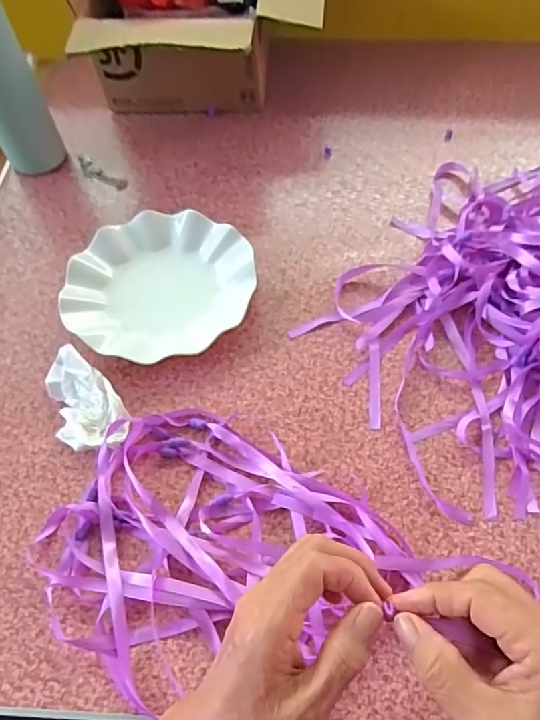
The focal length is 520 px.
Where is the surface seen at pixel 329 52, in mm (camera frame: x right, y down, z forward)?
(82, -399, 761)

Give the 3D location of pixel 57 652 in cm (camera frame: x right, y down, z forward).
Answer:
(-15.6, 21.5, 36.4)

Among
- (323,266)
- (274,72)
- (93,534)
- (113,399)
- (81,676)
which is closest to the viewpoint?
(81,676)

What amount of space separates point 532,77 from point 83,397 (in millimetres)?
694

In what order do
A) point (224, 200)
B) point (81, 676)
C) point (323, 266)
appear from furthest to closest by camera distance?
point (224, 200) → point (323, 266) → point (81, 676)

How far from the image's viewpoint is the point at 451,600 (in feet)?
0.79

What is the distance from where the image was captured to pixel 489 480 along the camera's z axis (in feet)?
1.36

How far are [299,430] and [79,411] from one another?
193 mm

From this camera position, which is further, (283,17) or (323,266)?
(283,17)

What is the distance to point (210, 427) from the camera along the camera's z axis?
45.2cm

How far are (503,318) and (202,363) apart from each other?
286 mm

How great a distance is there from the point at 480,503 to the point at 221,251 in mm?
349

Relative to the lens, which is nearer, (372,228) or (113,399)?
(113,399)

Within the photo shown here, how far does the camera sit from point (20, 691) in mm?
354

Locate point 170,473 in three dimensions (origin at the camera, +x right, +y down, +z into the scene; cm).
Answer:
(-8.5, 9.9, 44.1)

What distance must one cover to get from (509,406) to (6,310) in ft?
1.60

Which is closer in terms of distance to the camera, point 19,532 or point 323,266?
point 19,532

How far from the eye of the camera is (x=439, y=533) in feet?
1.29

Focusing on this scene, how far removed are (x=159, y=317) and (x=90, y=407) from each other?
0.12m

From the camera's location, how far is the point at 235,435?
0.44 m

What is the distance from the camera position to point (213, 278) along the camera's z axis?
1.802 ft

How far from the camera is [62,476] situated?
446 mm

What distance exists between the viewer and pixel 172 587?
0.38 m
